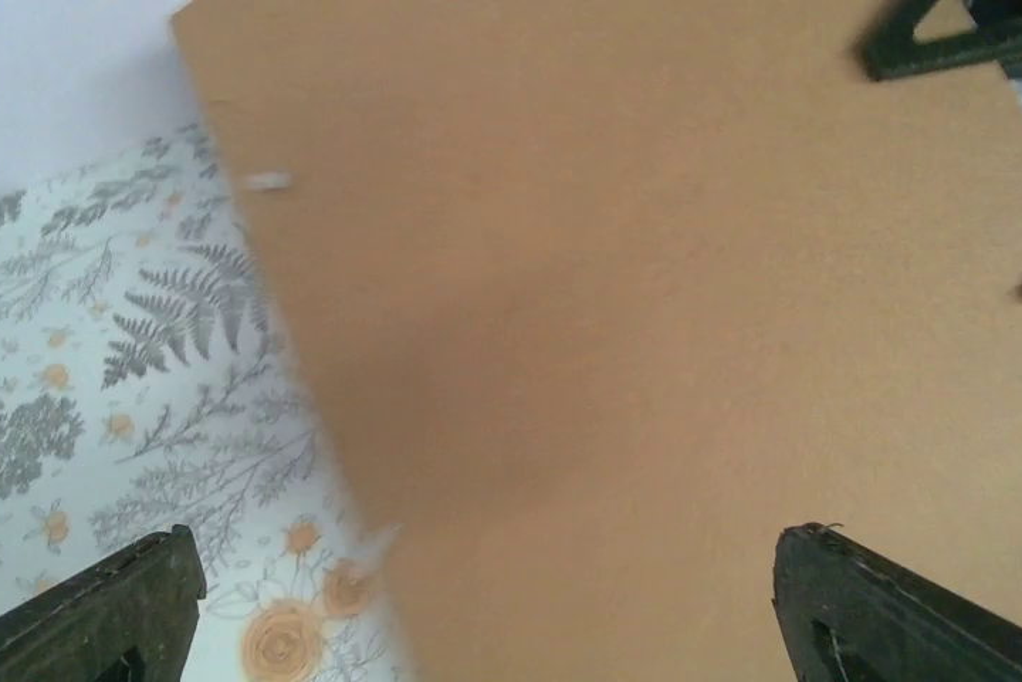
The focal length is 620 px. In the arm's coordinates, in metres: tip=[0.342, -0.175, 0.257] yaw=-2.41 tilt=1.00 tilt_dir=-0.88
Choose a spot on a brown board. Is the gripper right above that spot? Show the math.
Brown board: at (652, 252)
Going straight down, the gripper lands at: (461, 653)
Offset right in the image ≈ 0.073 m
Offset up in the image ≈ 0.135 m
Image right, in the arm's axes = (cos(yaw), sin(yaw)) = (cos(-2.41), sin(-2.41)) = (-0.744, -0.668)
Image up, in the arm's axes = (-sin(yaw), cos(yaw)) = (0.668, -0.744)
Move = offset right · image right + offset up · image up = 0.073 · (-0.744, -0.668) + 0.135 · (0.668, -0.744) = (0.036, -0.149) m
Goal = tip + move = (0.342, -0.175) + (0.036, -0.149) = (0.378, -0.324) m
Distance to move = √(0.036² + (-0.149)²) = 0.153 m
Lined up (within 0.02 m)? 0.153 ≥ 0.02, so no
